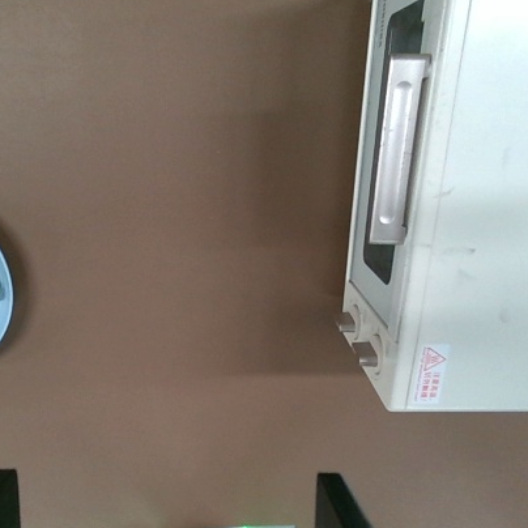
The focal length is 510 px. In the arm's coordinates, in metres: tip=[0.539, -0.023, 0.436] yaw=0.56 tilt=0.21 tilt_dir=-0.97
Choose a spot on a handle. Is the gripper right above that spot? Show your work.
Handle: at (407, 69)
Where the gripper would land: (196, 216)
Offset right in the picture ~ 0.152 m
Offset up in the picture ~ 0.133 m
Picture right, in the arm's axes = (cos(yaw), sin(yaw)) = (cos(0.56), sin(0.56)) = (0.847, 0.531)
Picture up, in the arm's axes = (-sin(yaw), cos(yaw)) = (-0.531, 0.847)
Move = offset right * picture right + offset up * picture up = 0.152 * (0.847, 0.531) + 0.133 * (-0.531, 0.847) = (0.058, 0.193) m
Target = tip + move = (0.539, -0.023) + (0.058, 0.193) = (0.597, 0.170) m
Length of the move = sqrt(0.058**2 + 0.193**2) = 0.202 m
Lined up (within 0.02 m)? 0.202 >= 0.02, so no
